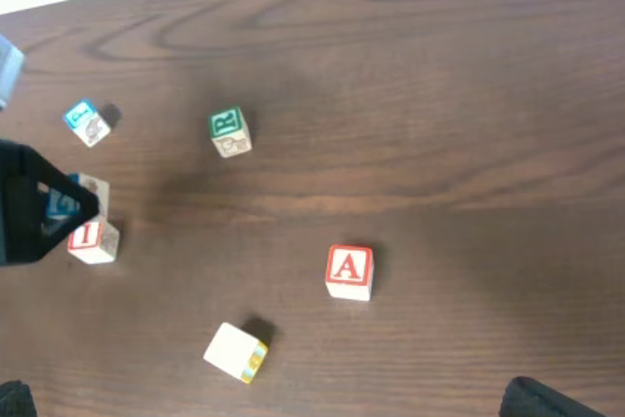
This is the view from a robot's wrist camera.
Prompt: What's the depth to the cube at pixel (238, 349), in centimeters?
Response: 33.8

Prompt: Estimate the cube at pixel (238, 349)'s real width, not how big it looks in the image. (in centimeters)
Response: 4.0

